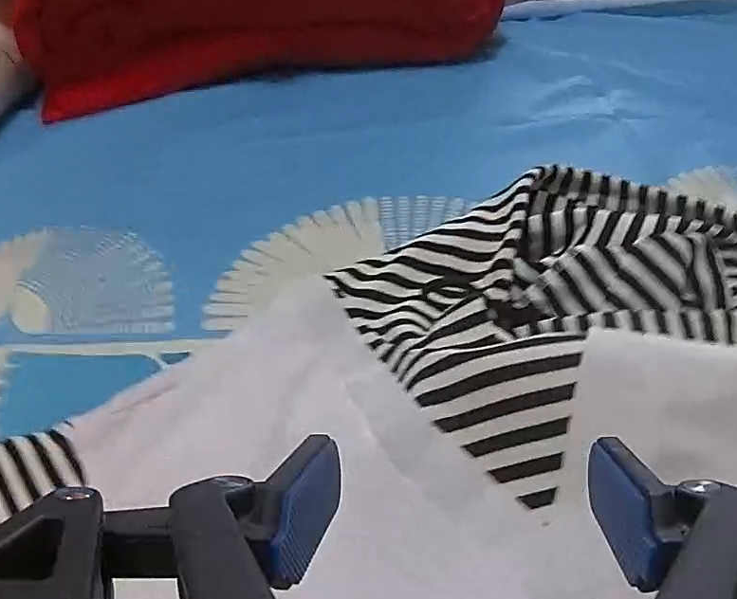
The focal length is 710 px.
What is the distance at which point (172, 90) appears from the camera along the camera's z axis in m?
0.795

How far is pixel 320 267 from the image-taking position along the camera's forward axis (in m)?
0.525

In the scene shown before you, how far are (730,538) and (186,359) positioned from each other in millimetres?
401

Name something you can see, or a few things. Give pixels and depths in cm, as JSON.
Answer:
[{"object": "bed", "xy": [586, 106], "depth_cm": 69.2}, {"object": "striped garment", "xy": [520, 372], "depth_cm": 34.9}]

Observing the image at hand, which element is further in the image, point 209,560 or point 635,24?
point 635,24

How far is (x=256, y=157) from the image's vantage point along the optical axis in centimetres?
66.4

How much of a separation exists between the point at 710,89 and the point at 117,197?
0.643 meters

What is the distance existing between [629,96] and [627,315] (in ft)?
1.361

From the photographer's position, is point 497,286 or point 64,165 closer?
point 497,286

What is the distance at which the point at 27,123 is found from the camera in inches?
31.53

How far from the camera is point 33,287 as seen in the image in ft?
1.774

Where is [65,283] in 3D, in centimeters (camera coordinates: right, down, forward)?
(-24.8, -1.1, 54.2)

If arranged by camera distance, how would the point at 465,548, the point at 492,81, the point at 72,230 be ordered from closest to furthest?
the point at 465,548 → the point at 72,230 → the point at 492,81

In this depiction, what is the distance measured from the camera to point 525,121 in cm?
67.6

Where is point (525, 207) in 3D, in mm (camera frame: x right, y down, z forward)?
(106, -63, 471)

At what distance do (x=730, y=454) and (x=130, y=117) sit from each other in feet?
2.328

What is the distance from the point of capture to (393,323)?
1.406 ft

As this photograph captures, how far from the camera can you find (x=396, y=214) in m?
0.572
